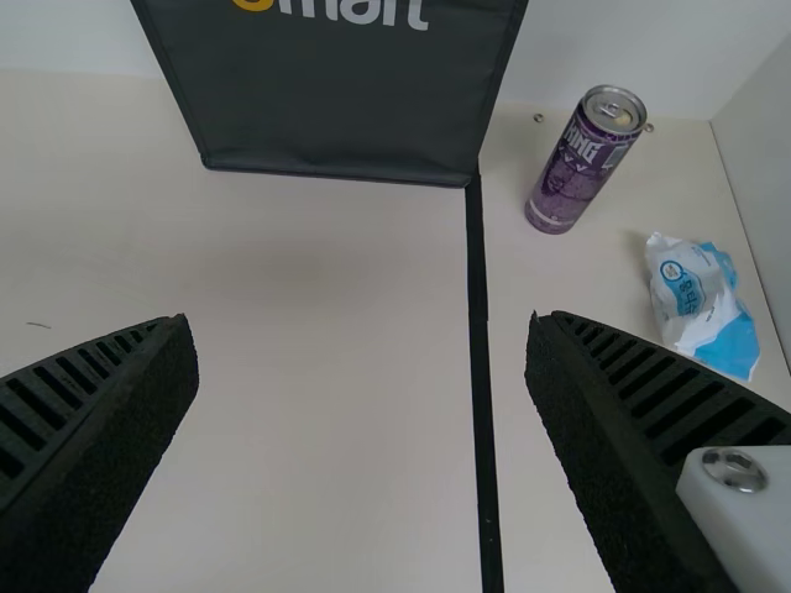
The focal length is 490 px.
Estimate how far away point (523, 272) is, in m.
0.503
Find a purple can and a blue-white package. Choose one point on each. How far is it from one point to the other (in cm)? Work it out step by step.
Purple can: pixel (586, 159), depth ≈ 41.6 cm
Blue-white package: pixel (705, 304), depth ≈ 43.5 cm
Difference across the image ≈ 17.0 cm
Depth difference = 43.5 − 41.6 = 1.9 cm
Straight-line distance = √(difference across the image² + depth difference²) = √(17.0² + 1.9²) = 17.1 cm
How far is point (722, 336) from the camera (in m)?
0.438
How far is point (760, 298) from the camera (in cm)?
51.1
